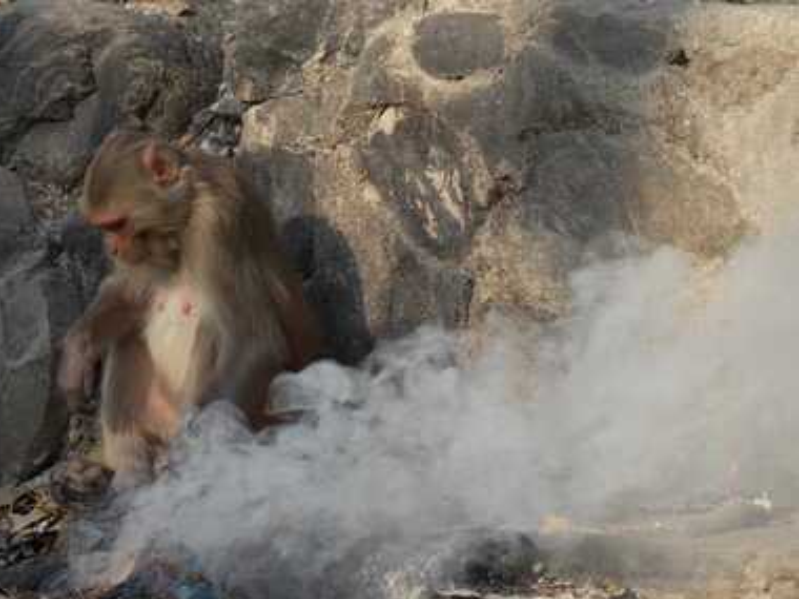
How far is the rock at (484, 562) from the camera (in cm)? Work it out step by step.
Edge pixels: (440, 565), (544, 565)
Real size ≈ 22.7 cm
Size in the image = 544 - 440 = 104 px
Focal length ≈ 1690 px
Depth = focal length · real size / size in the image = 1690 · 22.7 / 104 = 368.9 cm
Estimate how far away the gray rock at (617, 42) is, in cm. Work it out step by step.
Edge pixels: (549, 27), (669, 46)
Real size ≈ 37.0 cm
Size in the image = √((669 - 549)² + (46 - 27)²) = 121 px
Depth = focal length · real size / size in the image = 1690 · 37.0 / 121 = 516.8 cm
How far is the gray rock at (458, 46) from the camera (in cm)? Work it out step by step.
Edge pixels: (411, 46), (505, 46)
Real size ≈ 29.9 cm
Size in the image = 505 - 411 = 94 px
Depth = focal length · real size / size in the image = 1690 · 29.9 / 94 = 537.6 cm
